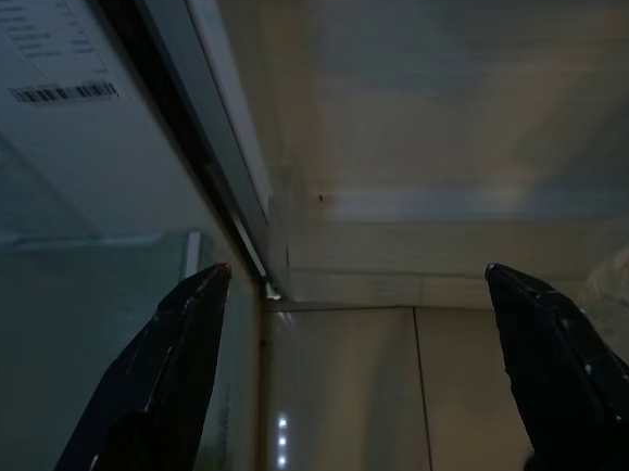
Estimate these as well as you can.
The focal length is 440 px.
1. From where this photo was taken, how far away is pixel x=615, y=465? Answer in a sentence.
From the lens, pixel x=615, y=465 is about 6.4 centimetres away.
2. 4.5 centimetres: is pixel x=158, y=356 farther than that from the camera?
Yes.
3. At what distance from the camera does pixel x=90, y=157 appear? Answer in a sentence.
Along the camera's viewing axis, pixel x=90, y=157 is 26.6 centimetres out.
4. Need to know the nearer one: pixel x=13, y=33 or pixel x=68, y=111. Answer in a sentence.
Comparing pixel x=13, y=33 and pixel x=68, y=111, the smaller distance from the camera belongs to pixel x=13, y=33.
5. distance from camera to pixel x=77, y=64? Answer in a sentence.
Pixel x=77, y=64 lies at roughly 20.3 centimetres from the camera.
